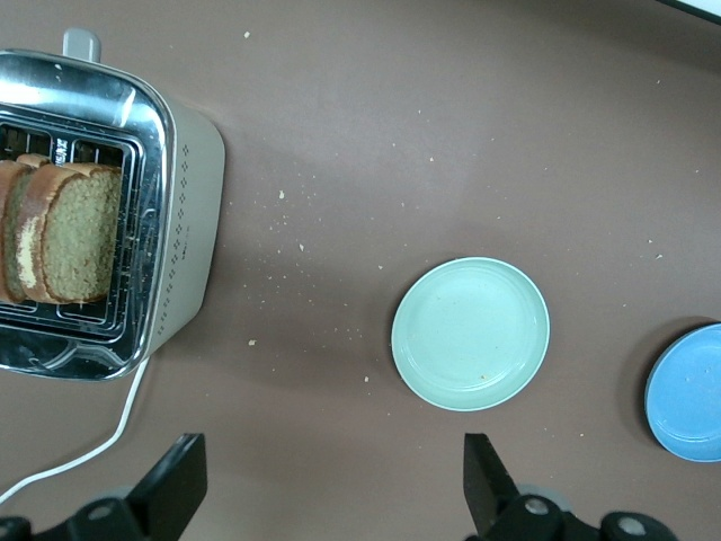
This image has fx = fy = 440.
If a tag for the gripper must sit beside it facing the toaster, should it go on the gripper's left or right side?

Left

With x increasing rightward, is the step dx from the image centre to the mint-green plate @ (471,324) positive?

Yes

Which direction, left or right, would the toaster travel in this view if relocated to the gripper's other side?

Right

If the image is split into two equal columns numbered 0 and 1 from the left, which holds the mint-green plate @ (471,324), column 0 or column 1?

Column 1

